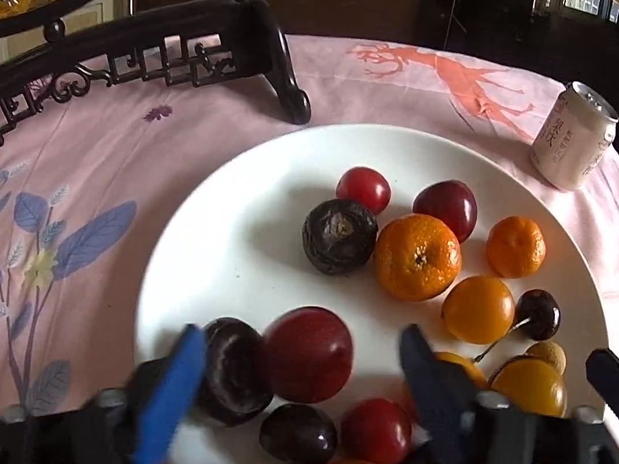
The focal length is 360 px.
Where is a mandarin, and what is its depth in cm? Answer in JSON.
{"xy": [417, 252], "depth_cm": 16.3}
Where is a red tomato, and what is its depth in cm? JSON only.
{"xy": [375, 426], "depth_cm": 12.1}
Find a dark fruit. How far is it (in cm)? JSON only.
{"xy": [298, 434], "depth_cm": 11.9}
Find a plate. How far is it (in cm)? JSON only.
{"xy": [228, 254], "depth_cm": 19.0}
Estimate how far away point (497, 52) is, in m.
1.843
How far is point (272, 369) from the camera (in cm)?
12.4
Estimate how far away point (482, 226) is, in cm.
21.7
